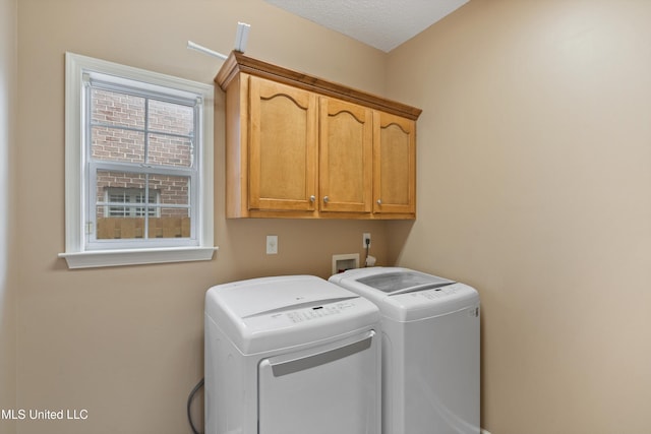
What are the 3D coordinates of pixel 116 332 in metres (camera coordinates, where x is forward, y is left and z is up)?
(1.50, 1.03, -0.57)

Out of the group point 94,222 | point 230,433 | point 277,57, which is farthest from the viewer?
point 277,57

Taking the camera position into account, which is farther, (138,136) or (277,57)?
(277,57)

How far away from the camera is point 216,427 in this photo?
4.71ft

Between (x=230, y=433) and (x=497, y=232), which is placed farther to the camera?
(x=497, y=232)

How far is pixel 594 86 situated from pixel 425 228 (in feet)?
3.77

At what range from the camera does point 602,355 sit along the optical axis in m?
1.37

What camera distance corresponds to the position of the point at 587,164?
4.62 feet

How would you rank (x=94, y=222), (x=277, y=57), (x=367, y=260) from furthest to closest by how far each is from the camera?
(x=367, y=260), (x=277, y=57), (x=94, y=222)

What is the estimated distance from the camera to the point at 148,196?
167 centimetres

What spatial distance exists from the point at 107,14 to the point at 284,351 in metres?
1.77

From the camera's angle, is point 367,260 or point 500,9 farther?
point 367,260

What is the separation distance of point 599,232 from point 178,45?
7.51 ft

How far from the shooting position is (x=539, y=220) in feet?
5.15

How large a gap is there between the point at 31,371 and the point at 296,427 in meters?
1.21

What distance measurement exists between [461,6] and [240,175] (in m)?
1.76

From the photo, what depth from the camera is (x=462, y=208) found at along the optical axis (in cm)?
193

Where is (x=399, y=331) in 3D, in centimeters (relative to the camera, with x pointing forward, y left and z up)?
(142, -35, -54)

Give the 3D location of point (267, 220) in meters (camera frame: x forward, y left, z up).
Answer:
(1.93, 0.37, -0.02)

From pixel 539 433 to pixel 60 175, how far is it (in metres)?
2.67

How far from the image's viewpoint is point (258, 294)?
4.76ft

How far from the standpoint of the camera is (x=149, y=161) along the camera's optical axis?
166 centimetres

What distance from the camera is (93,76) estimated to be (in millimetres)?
1487
